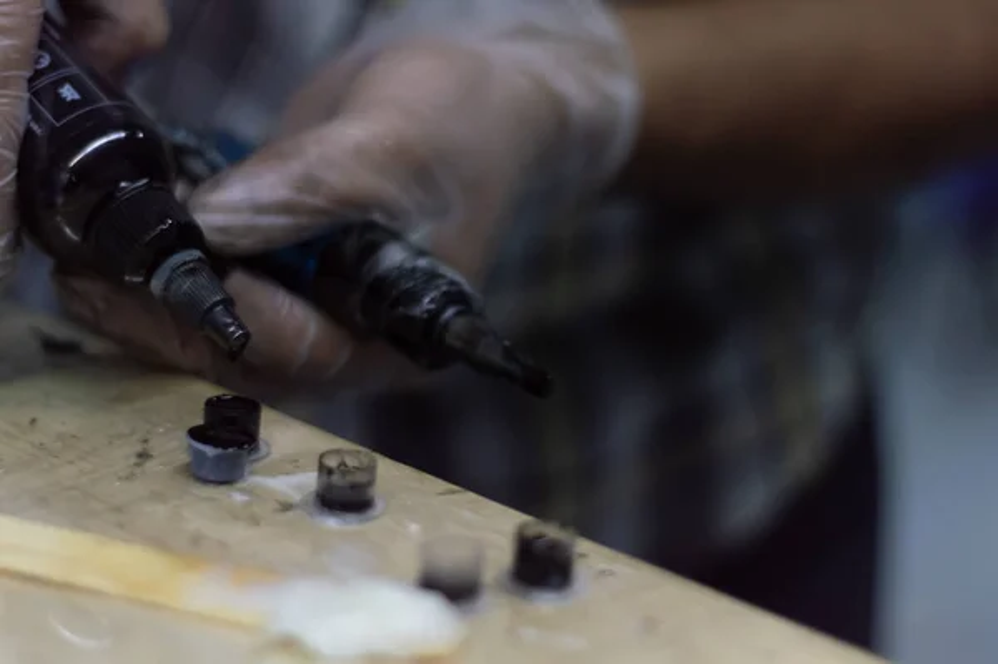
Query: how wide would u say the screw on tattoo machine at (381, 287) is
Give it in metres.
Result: 0.028 m
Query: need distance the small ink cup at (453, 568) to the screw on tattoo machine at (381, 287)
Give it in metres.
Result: 0.117 m
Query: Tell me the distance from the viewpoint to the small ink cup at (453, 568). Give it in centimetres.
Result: 37.7 cm
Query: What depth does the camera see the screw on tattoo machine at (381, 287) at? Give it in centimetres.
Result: 47.4 cm
